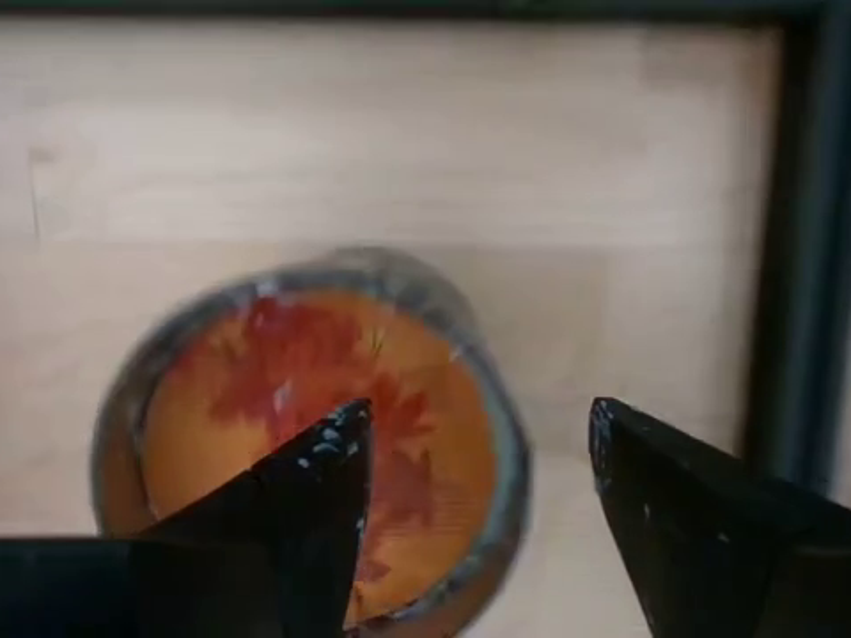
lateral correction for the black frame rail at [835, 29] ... Right
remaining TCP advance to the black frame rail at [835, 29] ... 0.079m
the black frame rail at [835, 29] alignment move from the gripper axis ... 0.102m to the right and 0.076m up
